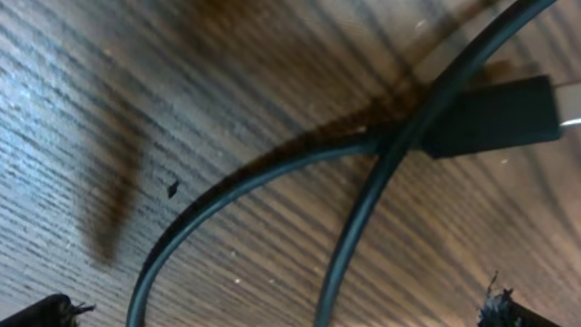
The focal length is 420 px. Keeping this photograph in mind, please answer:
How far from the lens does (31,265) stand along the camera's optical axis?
10.4 centimetres

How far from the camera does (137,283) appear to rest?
0.358 feet

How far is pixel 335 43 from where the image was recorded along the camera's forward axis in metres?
0.081

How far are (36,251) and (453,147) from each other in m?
0.101

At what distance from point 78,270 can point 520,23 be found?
0.376ft

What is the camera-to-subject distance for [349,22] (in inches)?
3.10

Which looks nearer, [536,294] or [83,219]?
[83,219]

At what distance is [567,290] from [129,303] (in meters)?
0.129

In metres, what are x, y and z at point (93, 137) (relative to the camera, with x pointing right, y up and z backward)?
(-0.041, 0.005, -0.086)

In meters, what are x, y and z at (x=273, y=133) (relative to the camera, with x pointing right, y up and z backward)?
(-0.004, 0.006, -0.090)

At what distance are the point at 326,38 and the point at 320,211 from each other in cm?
4.2

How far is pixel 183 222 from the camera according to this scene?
0.328 ft

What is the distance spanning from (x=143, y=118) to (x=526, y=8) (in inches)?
3.00

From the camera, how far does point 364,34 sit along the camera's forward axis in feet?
0.263

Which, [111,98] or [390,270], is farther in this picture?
[390,270]

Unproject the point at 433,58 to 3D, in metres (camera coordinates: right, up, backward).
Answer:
(0.028, 0.021, -0.084)

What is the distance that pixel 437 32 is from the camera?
8.1 cm

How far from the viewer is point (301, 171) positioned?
3.76 inches

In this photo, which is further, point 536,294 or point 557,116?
point 536,294

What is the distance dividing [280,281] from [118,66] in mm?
69

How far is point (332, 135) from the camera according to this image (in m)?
0.091
